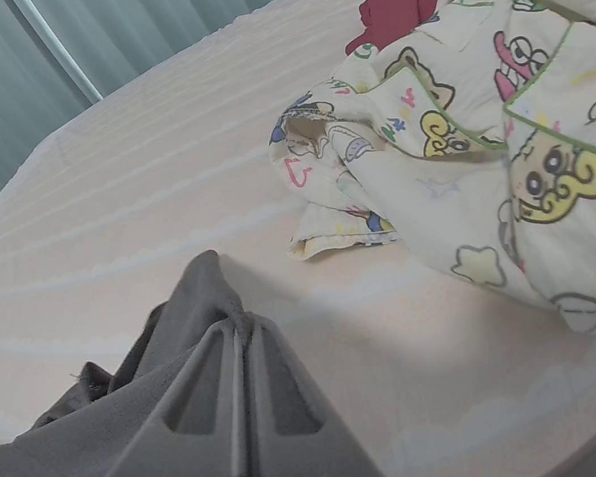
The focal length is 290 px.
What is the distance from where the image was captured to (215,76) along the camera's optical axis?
0.45 metres

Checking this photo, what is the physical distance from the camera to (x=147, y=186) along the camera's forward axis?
300 mm

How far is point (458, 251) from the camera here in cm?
11.6

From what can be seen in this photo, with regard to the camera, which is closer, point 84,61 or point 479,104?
point 479,104

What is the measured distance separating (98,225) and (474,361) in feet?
1.16

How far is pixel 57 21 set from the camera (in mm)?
764

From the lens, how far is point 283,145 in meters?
0.17

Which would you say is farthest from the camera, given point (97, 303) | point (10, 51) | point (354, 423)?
point (10, 51)

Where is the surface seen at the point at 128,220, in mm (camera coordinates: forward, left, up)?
(273, 175, 13)

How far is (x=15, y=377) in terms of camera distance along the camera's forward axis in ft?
0.62

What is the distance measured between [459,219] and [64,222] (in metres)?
0.45

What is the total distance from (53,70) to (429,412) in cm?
168.5

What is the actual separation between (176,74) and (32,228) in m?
0.48

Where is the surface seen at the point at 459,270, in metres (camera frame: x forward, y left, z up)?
(0.120, -0.067, -0.015)

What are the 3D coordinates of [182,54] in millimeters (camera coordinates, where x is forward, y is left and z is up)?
(748, 350, 571)

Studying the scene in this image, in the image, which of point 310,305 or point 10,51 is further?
point 10,51

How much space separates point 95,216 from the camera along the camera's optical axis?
0.31 m

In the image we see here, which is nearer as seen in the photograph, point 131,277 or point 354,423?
point 354,423

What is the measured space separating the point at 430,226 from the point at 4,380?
370 mm

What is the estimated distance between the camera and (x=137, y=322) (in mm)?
190

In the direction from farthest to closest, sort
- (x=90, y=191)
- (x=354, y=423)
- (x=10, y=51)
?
(x=10, y=51), (x=90, y=191), (x=354, y=423)

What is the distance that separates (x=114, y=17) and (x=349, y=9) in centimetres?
110.1

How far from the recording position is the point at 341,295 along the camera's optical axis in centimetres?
15.6
